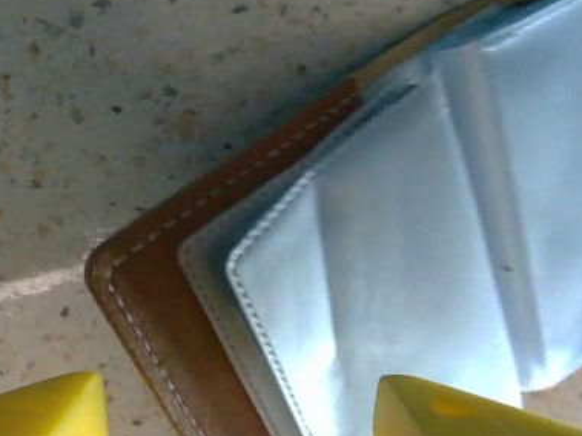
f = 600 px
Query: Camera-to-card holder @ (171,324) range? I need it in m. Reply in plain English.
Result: From where the picture was taken, the card holder @ (171,324) is about 0.091 m away.
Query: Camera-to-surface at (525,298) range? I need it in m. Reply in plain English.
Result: From where the picture was taken, the surface at (525,298) is about 0.143 m away.
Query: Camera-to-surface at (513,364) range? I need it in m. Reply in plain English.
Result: From where the picture was taken, the surface at (513,364) is about 0.149 m away.
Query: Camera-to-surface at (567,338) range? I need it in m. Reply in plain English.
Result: From where the picture was taken, the surface at (567,338) is about 0.157 m away.
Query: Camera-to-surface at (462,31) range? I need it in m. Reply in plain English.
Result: From where the picture was taken, the surface at (462,31) is about 0.118 m away.
